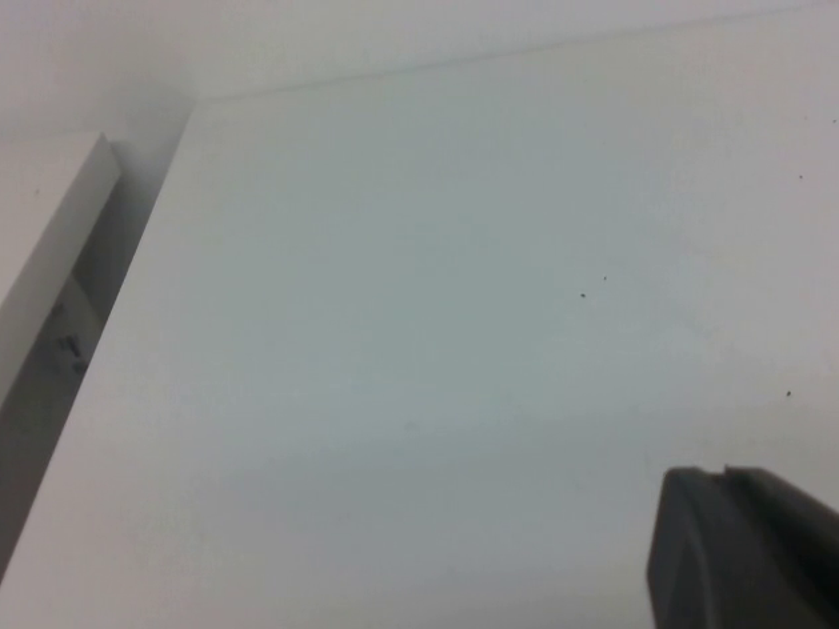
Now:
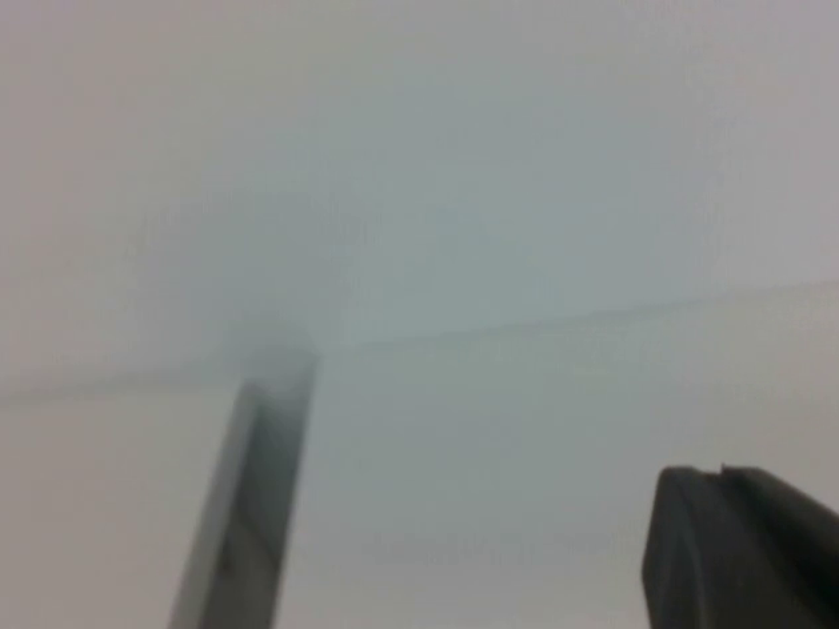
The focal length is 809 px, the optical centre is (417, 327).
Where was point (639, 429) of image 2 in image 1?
[487, 163]
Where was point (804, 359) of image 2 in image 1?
[662, 96]
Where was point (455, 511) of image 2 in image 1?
[279, 244]
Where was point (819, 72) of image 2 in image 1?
out of view
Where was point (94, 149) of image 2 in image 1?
out of view
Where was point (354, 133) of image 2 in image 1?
out of view
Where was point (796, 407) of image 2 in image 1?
[652, 132]
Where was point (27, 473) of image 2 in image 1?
out of view
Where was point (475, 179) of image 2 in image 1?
out of view
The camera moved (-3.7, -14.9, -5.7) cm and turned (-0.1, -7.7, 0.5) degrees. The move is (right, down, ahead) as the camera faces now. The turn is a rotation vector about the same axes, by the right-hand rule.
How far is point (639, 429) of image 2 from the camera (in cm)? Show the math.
In image 1: (487, 163)
Lens distortion: small
With the camera's turn undone = (487, 163) rotated by (0.1, 7.7, -0.5) degrees = (597, 157)
Disparity in y = 157 - 429 = -272 px
Pixels from centre = 157 - 327 = -170 px
Depth = (focal length × move down - pixels from centre × move ahead) / disparity = (809 × (-14.9) - (-170) × (-5.7)) / (-272) = (-12054.1 - 969) / (-272) = -13023.1 / (-272) = 47.9 cm
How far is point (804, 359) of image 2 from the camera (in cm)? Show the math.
In image 1: (662, 96)
Lens distortion: small
With the camera's turn undone = (662, 96) rotated by (0.1, 7.7, -0.5) degrees = (784, 80)
Disparity in y = 80 - 359 = -279 px
Pixels from centre = 80 - 327 = -247 px
Depth = (focal length × move down - pixels from centre × move ahead) / disparity = (809 × (-14.9) - (-247) × (-5.7)) / (-279) = (-12054.1 - 1407.9) / (-279) = -13462 / (-279) = 48.3 cm
